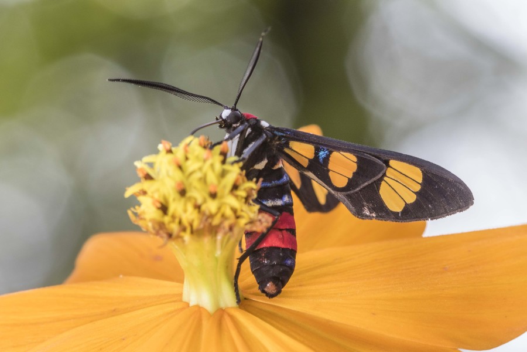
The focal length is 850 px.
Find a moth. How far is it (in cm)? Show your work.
Location: (319, 180)
Endpoints: (111, 80), (468, 206)
Size in the image = √((468 − 111)² + (206 − 80)²) = 379 px
Physical size ≈ 3.7 cm
Depth = focal length × physical size / size in the image = 850 × 3.7 / 379 = 8.3 cm
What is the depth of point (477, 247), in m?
0.09
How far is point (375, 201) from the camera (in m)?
0.08
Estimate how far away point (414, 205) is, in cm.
8.1
